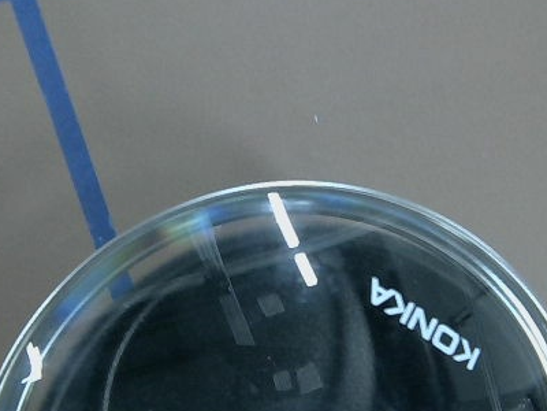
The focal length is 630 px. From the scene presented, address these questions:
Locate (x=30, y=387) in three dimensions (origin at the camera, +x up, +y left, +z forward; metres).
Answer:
(-0.056, 0.075, 0.194)

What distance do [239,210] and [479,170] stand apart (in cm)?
13.6

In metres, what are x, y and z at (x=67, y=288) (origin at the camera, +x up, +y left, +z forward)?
(-0.025, 0.062, 0.191)

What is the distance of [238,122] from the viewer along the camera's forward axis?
0.908 feet

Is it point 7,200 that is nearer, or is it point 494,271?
point 494,271

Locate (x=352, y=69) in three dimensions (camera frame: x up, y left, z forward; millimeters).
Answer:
(60, -35, 283)

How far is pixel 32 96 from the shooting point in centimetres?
26.7

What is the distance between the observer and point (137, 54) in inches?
10.72

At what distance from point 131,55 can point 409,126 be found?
0.124 meters

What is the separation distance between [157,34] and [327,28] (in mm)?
73

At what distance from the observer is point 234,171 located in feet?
0.905

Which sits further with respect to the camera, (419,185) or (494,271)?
(419,185)

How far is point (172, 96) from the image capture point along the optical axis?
27.4 cm

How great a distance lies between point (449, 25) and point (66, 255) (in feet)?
0.641

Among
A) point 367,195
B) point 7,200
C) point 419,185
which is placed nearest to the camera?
point 367,195

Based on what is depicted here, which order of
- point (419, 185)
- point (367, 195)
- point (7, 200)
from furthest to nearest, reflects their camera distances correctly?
point (419, 185) → point (7, 200) → point (367, 195)

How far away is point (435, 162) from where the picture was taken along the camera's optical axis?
0.287m

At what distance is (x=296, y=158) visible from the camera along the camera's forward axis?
0.279m

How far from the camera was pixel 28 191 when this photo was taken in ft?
0.871

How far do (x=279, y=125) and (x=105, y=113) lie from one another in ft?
0.240

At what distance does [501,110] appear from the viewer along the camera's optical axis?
29.1cm

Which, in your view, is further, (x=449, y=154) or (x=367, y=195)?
(x=449, y=154)

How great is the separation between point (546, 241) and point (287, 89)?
13.8 centimetres
